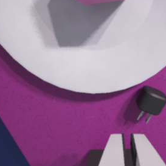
Input: Find the distance between the charger at pixel 151,101 and the camera. [cm] A rough figure will do. Just the number.
Output: 16
Input: How far is the plate at pixel 91,31 from the charger at pixel 151,101 in cm? A rough figure will do. Just the number.
Output: 10
Input: Camera-to-plate at pixel 91,31 range in cm? A rough figure will do. Just the number.
Output: 17
Input: Farther one, the spot at 89,11 or the spot at 130,90?
Output: spot at 130,90
Input: I'd like the distance from the camera to the spot at 22,52. [cm] A rough figure will do. Just the number.
Output: 18
